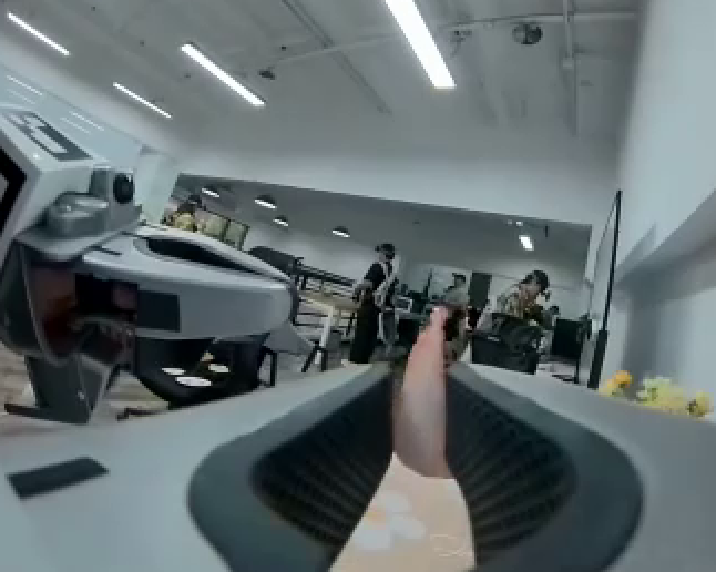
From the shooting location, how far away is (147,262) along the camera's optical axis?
0.148 metres

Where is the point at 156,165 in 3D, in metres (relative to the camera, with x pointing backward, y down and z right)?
(-6.024, -2.181, -4.080)

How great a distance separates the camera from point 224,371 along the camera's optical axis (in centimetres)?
168.8

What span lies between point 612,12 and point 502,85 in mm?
1358

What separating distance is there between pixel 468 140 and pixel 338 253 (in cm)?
301.2

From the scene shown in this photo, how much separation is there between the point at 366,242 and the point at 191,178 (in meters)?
4.056

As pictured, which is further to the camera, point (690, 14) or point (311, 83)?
point (311, 83)

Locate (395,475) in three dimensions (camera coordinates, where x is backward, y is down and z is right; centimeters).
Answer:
(-69.9, 40.6, 6.9)

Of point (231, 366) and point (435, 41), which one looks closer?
point (231, 366)

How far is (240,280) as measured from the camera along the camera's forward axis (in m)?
0.163

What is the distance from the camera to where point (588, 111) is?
7.302ft

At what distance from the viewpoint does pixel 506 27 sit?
1.795 metres

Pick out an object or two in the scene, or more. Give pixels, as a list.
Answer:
- shrimp (420, 406)

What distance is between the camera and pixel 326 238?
578.8 centimetres

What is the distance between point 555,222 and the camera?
281.4cm

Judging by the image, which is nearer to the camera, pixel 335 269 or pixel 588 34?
pixel 588 34

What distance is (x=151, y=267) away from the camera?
14.6 cm

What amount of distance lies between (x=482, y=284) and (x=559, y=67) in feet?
10.768
